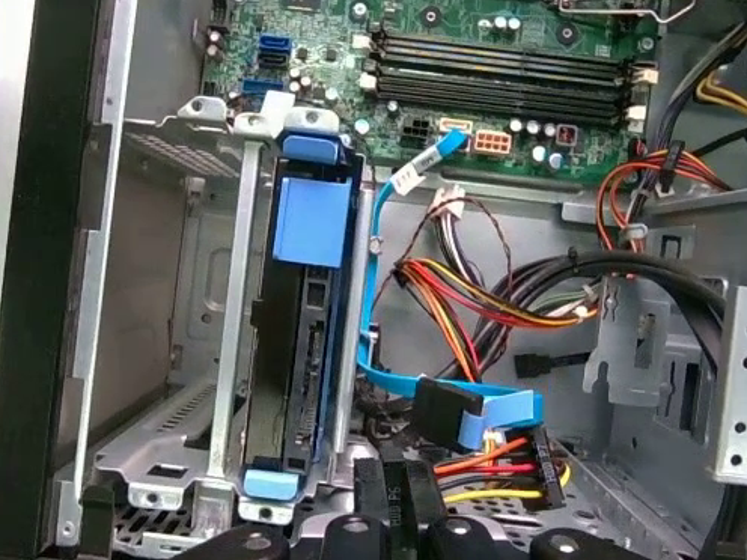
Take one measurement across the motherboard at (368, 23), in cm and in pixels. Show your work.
Real size ~ 24.4 cm
Opposite edges: (212, 15), (656, 38)
Size in the image = sqrt((656 - 212)**2 + (38 - 15)**2) = 445 px
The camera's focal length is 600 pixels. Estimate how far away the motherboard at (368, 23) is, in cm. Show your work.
Depth = focal length * real size / size in the image = 600 * 24.4 / 445 = 32.9 cm
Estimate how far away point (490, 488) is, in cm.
16.5
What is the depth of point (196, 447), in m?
0.227
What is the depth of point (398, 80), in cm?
32.3
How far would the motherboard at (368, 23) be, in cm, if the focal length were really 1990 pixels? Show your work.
Depth = focal length * real size / size in the image = 1990 * 24.4 / 445 = 109.1 cm
